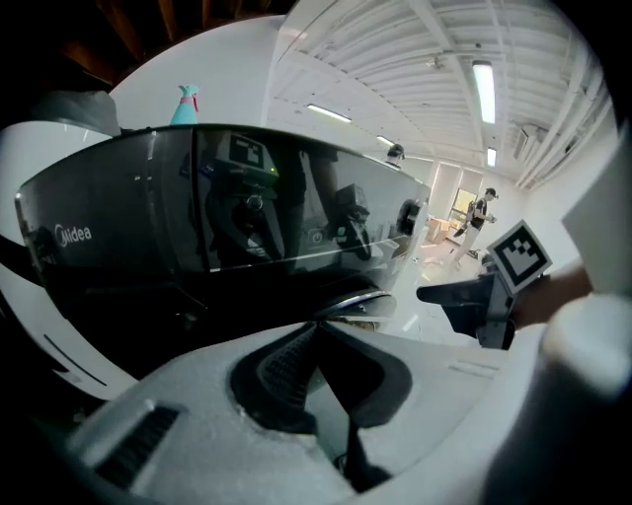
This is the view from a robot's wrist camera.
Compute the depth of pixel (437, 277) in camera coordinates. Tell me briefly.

From the lens, pixel (437, 277) is about 7 feet away.

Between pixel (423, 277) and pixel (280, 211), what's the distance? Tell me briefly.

The estimated distance from pixel (280, 211) to pixel (423, 277) is 9 feet.

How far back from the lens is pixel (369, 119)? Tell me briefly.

The image puts pixel (369, 119) at a depth of 10 feet.

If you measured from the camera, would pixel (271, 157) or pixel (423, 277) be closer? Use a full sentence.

Looking at pixel (271, 157) and pixel (423, 277), the camera sits closer to pixel (271, 157).

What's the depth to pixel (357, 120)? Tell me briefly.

From the lens, pixel (357, 120) is about 11 feet away.

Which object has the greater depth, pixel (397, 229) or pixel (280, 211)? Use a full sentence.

Of pixel (397, 229) and pixel (280, 211), the one with the larger depth is pixel (397, 229).

